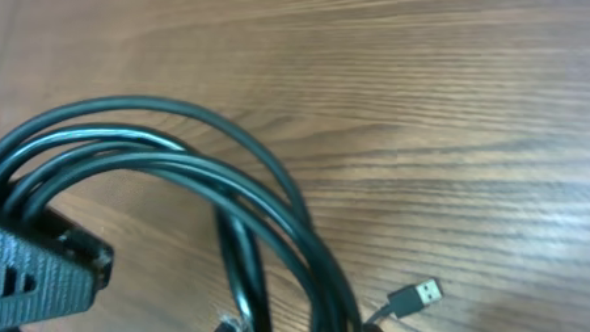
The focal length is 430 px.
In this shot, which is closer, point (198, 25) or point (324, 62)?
point (324, 62)

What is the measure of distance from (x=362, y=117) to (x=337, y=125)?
0.02 m

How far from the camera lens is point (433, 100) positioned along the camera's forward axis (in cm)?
28.4

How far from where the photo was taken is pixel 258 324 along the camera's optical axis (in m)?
0.11

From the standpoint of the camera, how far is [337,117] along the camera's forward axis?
0.33 meters

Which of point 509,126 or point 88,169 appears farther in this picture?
point 509,126

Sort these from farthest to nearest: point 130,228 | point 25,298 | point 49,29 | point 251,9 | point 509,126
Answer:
1. point 49,29
2. point 130,228
3. point 251,9
4. point 509,126
5. point 25,298

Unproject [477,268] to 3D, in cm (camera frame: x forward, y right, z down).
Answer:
(24.2, 10.7, 6.0)

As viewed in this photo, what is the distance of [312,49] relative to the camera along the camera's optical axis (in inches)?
14.02

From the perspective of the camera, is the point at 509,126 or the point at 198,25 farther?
the point at 198,25

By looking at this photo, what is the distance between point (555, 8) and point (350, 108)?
0.14m

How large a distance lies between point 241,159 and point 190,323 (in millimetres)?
148

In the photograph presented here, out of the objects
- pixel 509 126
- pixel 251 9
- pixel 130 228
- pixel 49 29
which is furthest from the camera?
pixel 49 29

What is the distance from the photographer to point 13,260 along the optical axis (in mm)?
115

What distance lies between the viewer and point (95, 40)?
1.890ft

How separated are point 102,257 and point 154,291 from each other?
0.29 m

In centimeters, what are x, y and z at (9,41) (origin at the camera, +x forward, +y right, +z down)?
(75.4, -48.8, -21.3)

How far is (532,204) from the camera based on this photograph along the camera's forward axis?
23.4cm

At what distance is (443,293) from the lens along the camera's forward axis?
250 mm

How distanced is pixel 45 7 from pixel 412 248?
709 mm

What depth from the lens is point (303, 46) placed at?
14.26 inches

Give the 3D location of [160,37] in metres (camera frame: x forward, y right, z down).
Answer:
(0.489, -0.150, -0.143)

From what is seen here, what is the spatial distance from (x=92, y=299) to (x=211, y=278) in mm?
242
